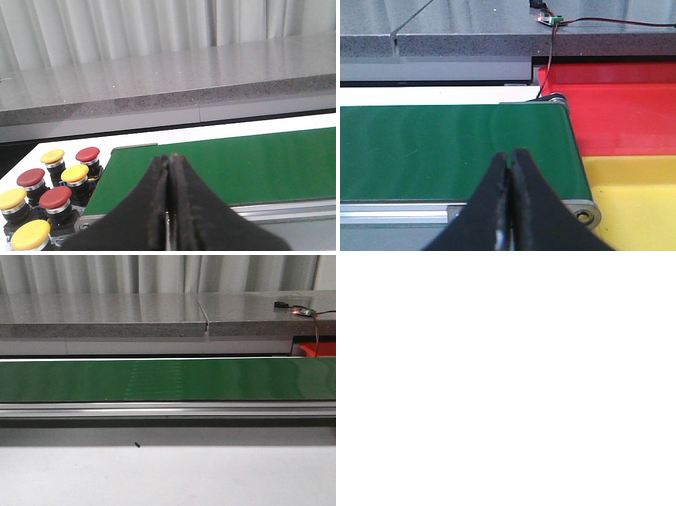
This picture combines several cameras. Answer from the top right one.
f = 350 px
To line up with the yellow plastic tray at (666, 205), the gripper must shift right.
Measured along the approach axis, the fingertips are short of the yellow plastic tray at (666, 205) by 18.6 cm.
